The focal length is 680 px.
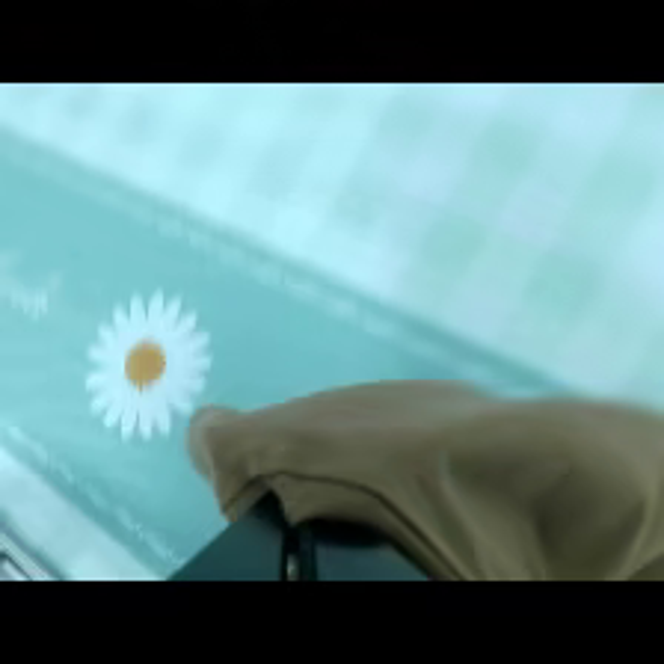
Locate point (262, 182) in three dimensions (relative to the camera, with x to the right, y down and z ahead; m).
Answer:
(-0.021, -0.152, 0.552)

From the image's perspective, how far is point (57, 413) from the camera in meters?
0.585

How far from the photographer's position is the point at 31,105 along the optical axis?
68.0cm

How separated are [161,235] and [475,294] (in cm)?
27.0

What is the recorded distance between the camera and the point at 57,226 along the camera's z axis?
0.631 metres

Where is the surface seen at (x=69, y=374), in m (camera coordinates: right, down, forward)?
(-0.189, 0.005, 0.588)

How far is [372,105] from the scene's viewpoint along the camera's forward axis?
52.3cm

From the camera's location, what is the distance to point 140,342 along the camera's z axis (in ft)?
1.840

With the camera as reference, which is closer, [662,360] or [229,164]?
[662,360]

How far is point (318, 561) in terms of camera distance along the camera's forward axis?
14.3 cm

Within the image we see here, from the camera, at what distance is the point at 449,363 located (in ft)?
1.474

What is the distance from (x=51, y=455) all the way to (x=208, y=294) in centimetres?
19.5

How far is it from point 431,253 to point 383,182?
0.228 feet

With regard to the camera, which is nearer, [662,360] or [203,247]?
[662,360]

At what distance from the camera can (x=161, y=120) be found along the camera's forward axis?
59.9cm

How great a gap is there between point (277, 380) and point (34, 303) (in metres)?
0.265

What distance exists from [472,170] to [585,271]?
10.6 cm

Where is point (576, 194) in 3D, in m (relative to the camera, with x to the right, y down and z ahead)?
(0.187, -0.113, 0.441)

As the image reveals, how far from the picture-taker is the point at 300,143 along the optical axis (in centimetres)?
54.2

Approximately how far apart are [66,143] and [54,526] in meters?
0.356

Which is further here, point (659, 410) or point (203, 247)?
point (203, 247)
